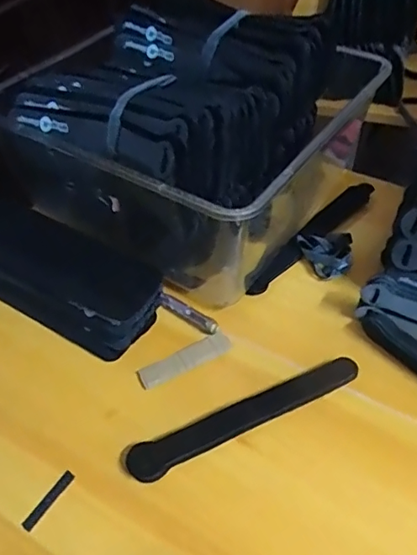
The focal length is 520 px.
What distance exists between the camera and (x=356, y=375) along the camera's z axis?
0.45 m

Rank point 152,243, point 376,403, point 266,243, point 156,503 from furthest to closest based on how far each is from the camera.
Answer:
point 266,243 → point 152,243 → point 376,403 → point 156,503

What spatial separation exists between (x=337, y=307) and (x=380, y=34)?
42.9 centimetres

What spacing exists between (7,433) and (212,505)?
176mm

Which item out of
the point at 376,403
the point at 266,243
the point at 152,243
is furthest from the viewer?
the point at 266,243

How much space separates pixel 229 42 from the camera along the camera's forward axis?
538 millimetres

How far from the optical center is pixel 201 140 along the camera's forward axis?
0.41 metres

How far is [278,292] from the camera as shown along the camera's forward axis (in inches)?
20.51

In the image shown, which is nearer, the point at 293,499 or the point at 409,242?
the point at 293,499

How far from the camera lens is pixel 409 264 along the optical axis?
1.493 feet

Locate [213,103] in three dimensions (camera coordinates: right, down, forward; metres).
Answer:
(0.004, -0.148, 0.447)

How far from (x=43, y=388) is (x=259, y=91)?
1.097 ft

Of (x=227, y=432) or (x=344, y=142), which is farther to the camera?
(x=344, y=142)

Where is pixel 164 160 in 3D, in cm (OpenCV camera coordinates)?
(-3.4, -9.1, 40.8)

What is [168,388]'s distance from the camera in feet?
1.45

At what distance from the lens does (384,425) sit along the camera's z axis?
1.382 ft

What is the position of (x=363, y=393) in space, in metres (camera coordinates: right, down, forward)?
(0.131, 0.098, 0.440)

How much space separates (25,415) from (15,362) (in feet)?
0.20

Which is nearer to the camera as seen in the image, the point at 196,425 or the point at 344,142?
the point at 196,425

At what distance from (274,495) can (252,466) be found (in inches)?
1.05

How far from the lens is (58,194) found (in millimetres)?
558

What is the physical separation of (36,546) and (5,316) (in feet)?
0.73

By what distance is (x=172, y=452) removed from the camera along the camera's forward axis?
1.302ft
